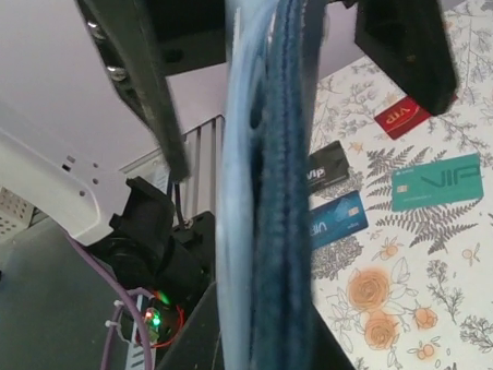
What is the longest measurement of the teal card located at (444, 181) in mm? approximately 83 mm
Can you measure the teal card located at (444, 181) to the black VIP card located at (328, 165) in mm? approximately 143 mm
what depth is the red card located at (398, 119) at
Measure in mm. approximately 545 mm
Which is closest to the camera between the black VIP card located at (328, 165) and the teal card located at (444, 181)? the teal card
